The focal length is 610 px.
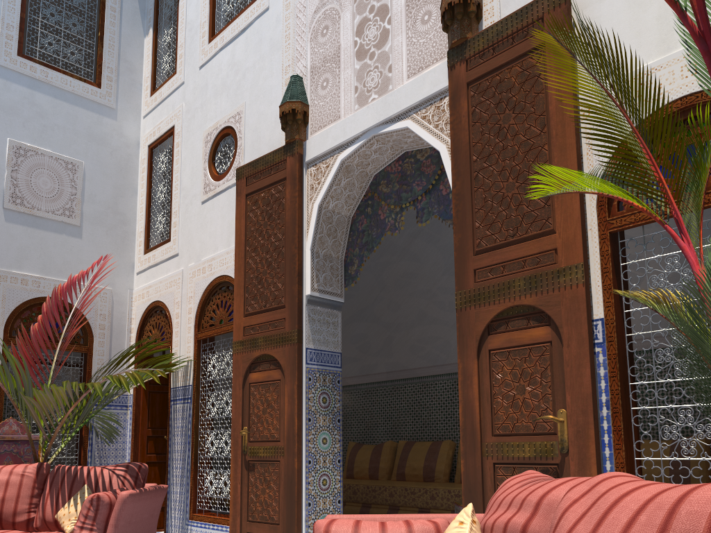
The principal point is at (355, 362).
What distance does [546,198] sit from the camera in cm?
234

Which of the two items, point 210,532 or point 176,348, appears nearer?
point 210,532

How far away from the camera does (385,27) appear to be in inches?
125

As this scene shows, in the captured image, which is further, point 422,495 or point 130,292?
point 130,292

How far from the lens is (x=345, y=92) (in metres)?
3.37

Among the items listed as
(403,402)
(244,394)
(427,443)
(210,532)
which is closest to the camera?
(244,394)

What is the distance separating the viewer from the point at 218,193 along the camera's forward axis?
4282 millimetres

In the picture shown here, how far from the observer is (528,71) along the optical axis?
96.7 inches

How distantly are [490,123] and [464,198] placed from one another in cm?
32

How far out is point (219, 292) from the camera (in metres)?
4.18

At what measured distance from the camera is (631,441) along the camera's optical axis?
216 cm

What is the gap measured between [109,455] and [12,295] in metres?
1.41

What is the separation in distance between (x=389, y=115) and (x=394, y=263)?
312cm

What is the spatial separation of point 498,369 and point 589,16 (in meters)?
1.41

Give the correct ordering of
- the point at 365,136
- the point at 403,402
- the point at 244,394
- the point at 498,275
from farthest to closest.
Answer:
the point at 403,402, the point at 244,394, the point at 365,136, the point at 498,275

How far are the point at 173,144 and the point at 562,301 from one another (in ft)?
12.3

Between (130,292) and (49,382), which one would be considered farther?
(130,292)

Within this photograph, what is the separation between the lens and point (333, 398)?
3519 millimetres

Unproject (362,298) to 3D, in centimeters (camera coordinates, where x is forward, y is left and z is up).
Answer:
(647, -8, 69)

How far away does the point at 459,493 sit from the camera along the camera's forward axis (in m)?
4.53

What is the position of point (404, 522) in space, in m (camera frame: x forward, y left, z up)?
(1.60, -0.13, -0.42)

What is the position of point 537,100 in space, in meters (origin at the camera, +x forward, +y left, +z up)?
(2.41, -0.72, 1.04)

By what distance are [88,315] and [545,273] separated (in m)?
3.83
